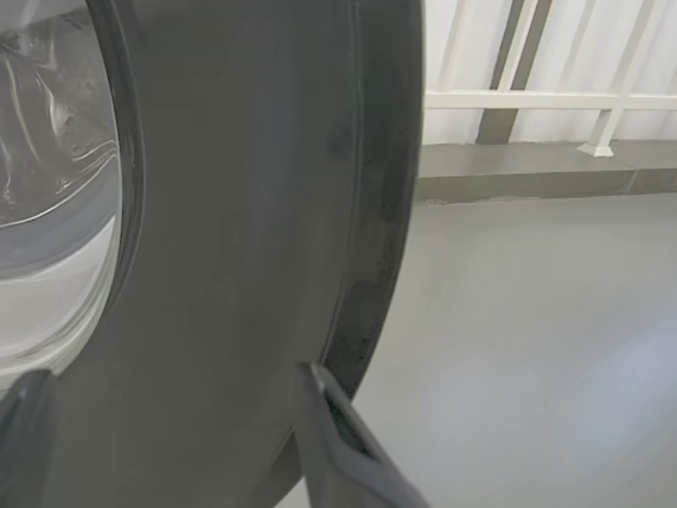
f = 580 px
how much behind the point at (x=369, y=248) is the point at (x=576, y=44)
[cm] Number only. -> 145.3
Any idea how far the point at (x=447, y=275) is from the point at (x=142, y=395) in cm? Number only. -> 102.7
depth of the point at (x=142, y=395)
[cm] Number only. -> 20.8
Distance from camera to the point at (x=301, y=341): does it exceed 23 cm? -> no
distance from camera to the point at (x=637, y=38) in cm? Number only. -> 165.8
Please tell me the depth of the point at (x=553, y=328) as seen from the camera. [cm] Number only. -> 108.1
